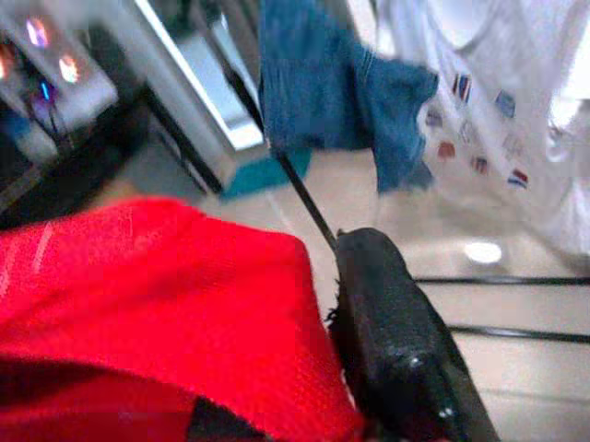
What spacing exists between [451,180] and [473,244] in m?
0.347

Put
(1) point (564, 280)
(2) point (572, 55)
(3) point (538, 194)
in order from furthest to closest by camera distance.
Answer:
(1) point (564, 280)
(3) point (538, 194)
(2) point (572, 55)

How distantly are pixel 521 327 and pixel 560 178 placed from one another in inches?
16.44

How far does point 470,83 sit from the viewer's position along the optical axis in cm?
53.6

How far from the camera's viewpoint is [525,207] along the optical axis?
59.8cm

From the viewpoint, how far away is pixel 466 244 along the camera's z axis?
0.984 metres

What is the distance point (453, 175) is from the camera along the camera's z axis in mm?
699

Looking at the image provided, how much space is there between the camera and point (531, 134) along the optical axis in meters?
0.489

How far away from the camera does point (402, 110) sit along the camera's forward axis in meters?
0.480

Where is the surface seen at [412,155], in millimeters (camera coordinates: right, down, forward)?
(157, -81, 484)

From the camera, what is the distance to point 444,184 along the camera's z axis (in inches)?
28.15

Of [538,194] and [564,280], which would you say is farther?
[564,280]

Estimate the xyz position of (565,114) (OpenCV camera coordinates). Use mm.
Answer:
(315, -118, 424)

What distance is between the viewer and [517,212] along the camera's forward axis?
2.042ft

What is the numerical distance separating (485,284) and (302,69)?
0.679 m

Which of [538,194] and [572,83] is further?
[538,194]

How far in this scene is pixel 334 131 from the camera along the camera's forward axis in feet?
1.915

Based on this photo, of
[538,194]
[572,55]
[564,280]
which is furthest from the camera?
[564,280]

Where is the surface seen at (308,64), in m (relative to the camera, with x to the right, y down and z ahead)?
(0.022, -0.214, 0.521)

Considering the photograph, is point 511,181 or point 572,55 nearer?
point 572,55

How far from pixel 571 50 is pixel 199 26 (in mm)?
519

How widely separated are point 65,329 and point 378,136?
471mm
